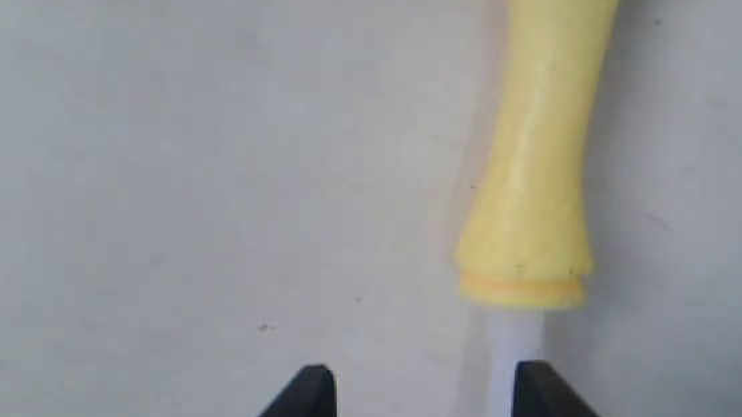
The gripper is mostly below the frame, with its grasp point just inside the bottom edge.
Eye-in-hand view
The vertical component of the long yellow rubber chicken at (524, 255)'s offset from the gripper axis, in the wrist image, is 3 millimeters up.
Laterally, the long yellow rubber chicken at (524, 255) lies away from the gripper tips by 29 millimeters right.
